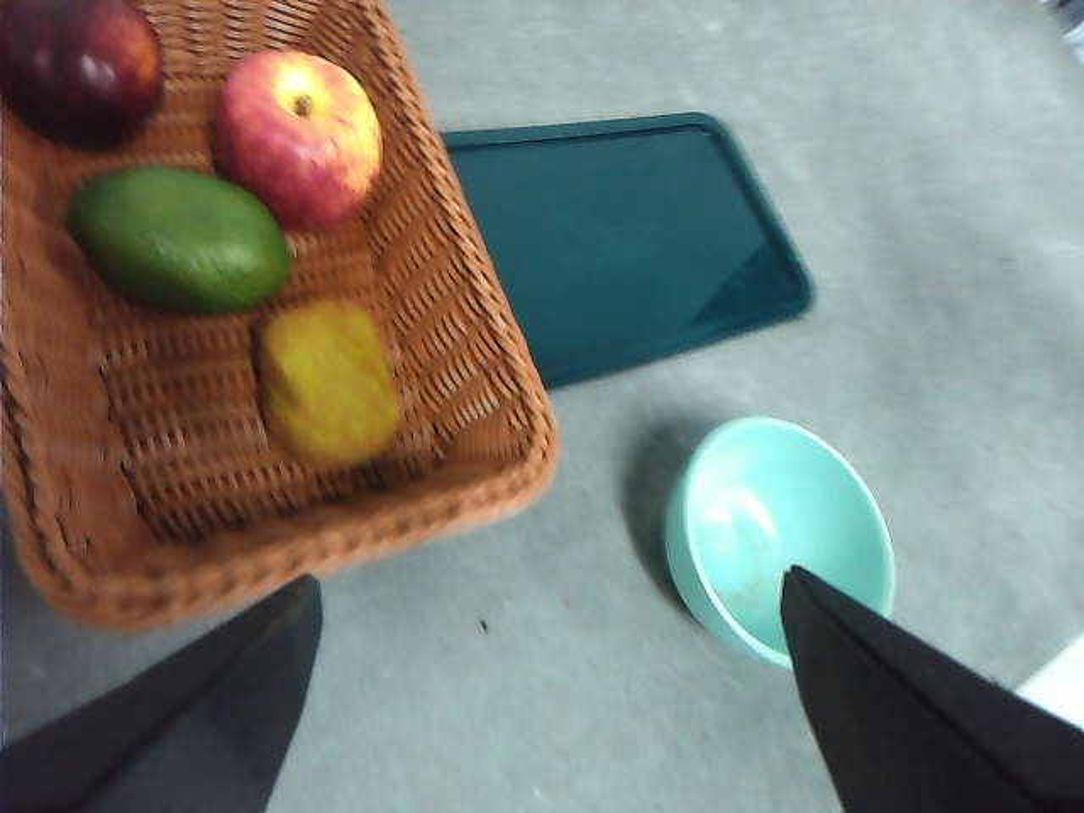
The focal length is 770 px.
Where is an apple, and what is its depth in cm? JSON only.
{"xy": [300, 134], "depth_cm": 32.4}
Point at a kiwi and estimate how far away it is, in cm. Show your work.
Pixel: (326, 381)
Endpoints: (303, 304), (350, 466)
Size in pixels = sqrt((350 - 303)^2 + (466 - 304)^2) = 169 px
Actual size ≈ 7.2 cm
Distance = focal length * actual size / size in pixels = 770 * 7.2 / 169 = 32.8 cm
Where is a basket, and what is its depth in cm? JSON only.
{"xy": [493, 324], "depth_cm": 34.2}
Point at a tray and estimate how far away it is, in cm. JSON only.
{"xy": [627, 237], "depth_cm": 47.6}
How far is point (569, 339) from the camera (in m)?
0.427
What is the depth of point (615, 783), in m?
0.346
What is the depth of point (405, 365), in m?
0.371
